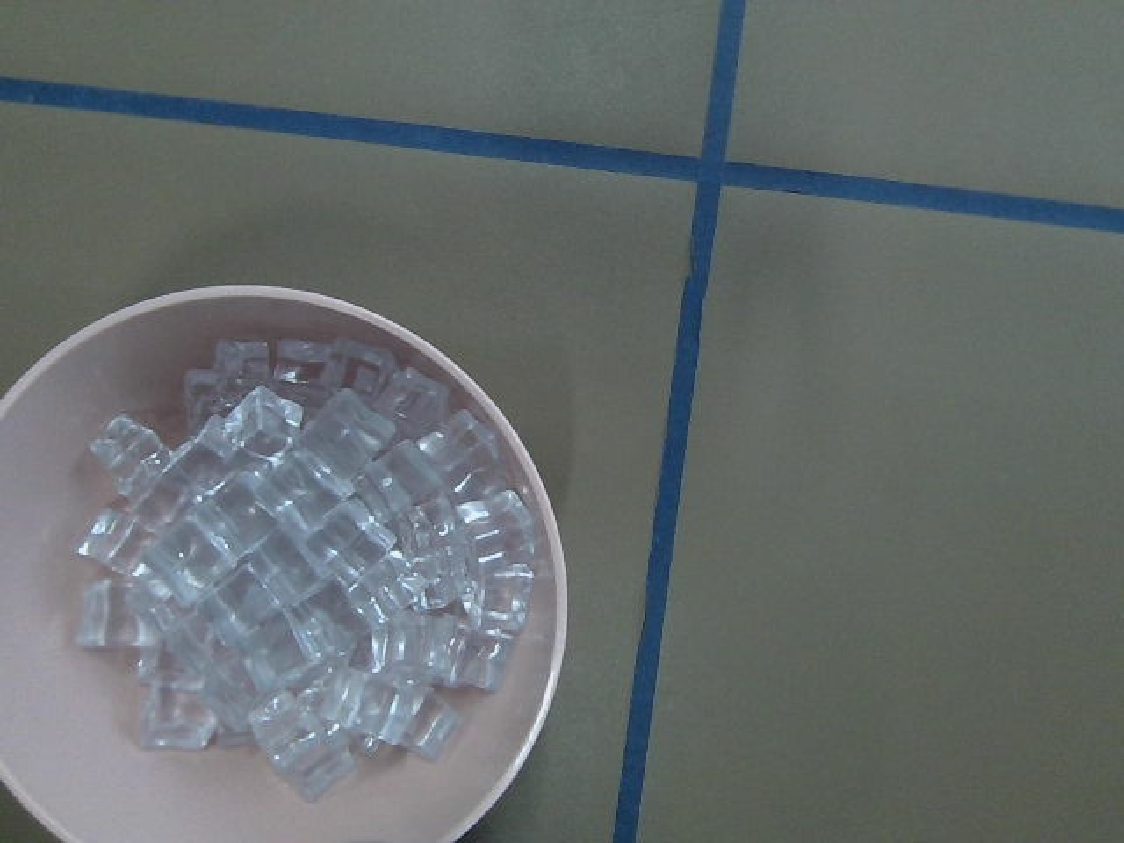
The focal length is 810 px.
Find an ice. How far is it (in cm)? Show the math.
Pixel: (178, 720)
Edges: (142, 715), (216, 720)
Size in pixels = √((216 − 142)² + (720 − 715)²) = 74 px
Physical size ≈ 2.7 cm
Depth = focal length × physical size / size in pixels = 810 × 2.7 / 74 = 29.6 cm
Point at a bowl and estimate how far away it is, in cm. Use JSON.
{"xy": [76, 764], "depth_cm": 28.7}
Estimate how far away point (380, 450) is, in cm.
29.7
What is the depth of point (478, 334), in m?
0.350
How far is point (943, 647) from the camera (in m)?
0.359
